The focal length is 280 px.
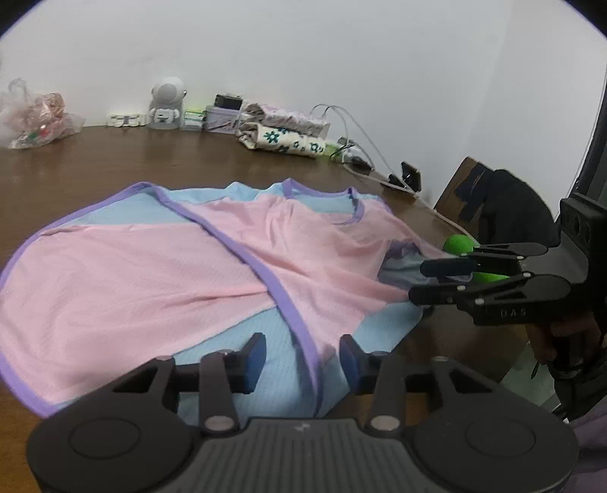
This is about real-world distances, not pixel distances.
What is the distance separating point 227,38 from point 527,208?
3.322ft

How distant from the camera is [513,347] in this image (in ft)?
0.86

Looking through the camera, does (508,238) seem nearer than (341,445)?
No

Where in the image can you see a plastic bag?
[33,117]

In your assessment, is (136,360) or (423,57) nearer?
(136,360)

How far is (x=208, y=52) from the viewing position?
1.693 ft

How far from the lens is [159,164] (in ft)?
1.19

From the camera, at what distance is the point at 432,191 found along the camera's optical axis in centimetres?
124.3

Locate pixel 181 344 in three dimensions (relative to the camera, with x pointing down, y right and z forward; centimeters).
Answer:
(4.1, -7.3, 15.4)

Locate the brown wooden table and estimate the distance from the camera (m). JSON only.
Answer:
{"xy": [151, 159], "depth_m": 0.371}

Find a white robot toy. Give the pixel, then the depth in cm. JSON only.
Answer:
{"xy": [167, 102], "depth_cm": 51.3}

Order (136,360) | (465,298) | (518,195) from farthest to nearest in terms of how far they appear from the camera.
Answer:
(518,195) → (465,298) → (136,360)

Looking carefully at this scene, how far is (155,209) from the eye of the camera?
25.5 cm

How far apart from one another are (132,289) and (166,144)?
405 mm

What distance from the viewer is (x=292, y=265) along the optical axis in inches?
9.41

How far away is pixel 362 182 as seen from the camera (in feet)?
1.91

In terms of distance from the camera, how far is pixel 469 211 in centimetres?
88.3

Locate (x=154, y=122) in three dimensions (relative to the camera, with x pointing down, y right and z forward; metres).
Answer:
(-0.363, -0.357, 0.531)

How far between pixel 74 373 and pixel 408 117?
116.4 cm

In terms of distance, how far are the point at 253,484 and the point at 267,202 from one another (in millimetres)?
296
